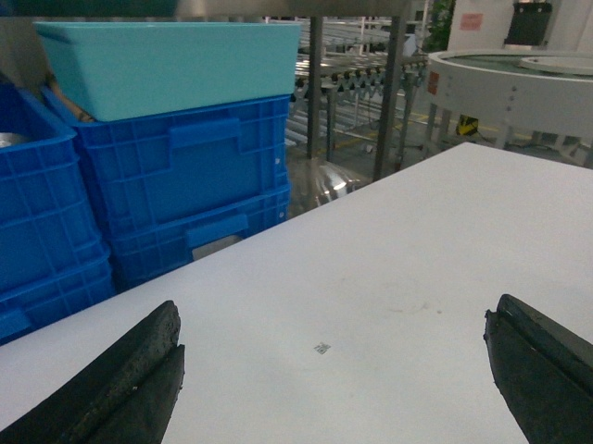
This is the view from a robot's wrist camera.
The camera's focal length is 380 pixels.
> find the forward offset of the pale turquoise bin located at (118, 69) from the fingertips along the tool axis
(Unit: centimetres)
38.8 centimetres.
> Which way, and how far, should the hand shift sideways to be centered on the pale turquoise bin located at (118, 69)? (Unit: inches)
8.7 inches left.
